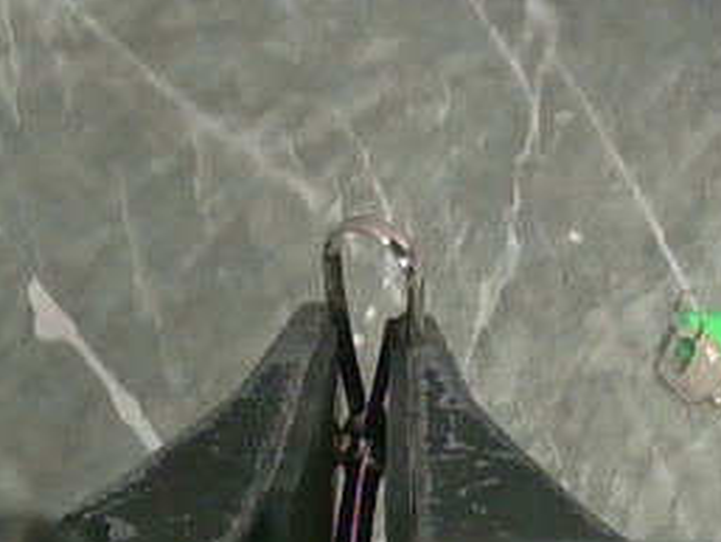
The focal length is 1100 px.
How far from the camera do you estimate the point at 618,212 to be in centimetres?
39.7

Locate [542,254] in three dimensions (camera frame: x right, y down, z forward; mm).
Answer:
(64, -6, 380)

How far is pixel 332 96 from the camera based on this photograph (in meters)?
0.39

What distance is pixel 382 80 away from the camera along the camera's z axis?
402mm

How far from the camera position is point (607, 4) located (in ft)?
1.49

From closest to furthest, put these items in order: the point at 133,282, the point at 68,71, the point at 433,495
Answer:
1. the point at 433,495
2. the point at 133,282
3. the point at 68,71

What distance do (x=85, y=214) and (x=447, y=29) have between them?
0.16 m

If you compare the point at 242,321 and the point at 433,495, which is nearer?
the point at 433,495

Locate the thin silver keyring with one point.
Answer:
[371, 265]

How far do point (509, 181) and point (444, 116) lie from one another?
0.03m

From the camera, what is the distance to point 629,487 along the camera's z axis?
13.47 inches

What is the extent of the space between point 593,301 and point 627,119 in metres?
0.09

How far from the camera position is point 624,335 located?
0.37 meters

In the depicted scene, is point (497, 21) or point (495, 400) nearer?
point (495, 400)

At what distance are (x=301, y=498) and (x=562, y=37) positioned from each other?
0.37 m

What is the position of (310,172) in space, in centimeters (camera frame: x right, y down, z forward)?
(-1.7, -3.4, 37.3)

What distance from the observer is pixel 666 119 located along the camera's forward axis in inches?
16.80

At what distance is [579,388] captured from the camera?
0.36 meters
